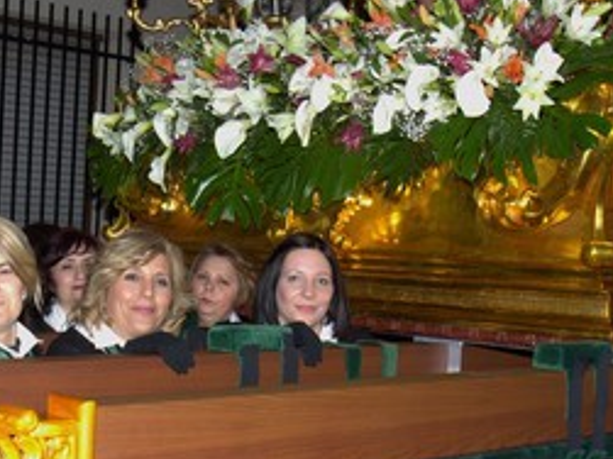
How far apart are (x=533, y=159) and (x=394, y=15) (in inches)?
24.6

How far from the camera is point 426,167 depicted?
3423 mm

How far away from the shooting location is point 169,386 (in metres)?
2.57

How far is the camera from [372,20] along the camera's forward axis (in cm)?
352

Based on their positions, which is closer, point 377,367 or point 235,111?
point 377,367

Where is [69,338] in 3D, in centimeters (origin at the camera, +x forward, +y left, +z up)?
(316, 63, -29)

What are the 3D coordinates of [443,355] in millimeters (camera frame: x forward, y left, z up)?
(3150, -356, -330)

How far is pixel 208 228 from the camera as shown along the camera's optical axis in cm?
445

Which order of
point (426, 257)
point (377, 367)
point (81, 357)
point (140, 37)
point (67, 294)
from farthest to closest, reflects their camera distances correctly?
point (140, 37) → point (67, 294) → point (426, 257) → point (377, 367) → point (81, 357)

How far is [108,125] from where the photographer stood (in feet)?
15.2

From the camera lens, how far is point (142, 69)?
4.68 meters

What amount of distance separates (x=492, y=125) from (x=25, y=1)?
293 inches

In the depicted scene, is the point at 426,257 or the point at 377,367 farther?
the point at 426,257

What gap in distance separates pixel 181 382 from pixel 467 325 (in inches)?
41.0

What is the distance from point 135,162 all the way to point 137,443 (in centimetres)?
280

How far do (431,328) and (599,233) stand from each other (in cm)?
58

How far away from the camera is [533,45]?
10.6 ft

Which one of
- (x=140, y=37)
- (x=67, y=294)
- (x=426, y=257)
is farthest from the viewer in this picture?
(x=140, y=37)

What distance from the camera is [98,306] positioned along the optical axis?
3308mm

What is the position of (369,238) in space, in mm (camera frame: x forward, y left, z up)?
(3786, -196, -29)

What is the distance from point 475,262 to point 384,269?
1.22 ft

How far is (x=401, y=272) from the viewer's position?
142 inches

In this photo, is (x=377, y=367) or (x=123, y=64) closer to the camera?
(x=377, y=367)
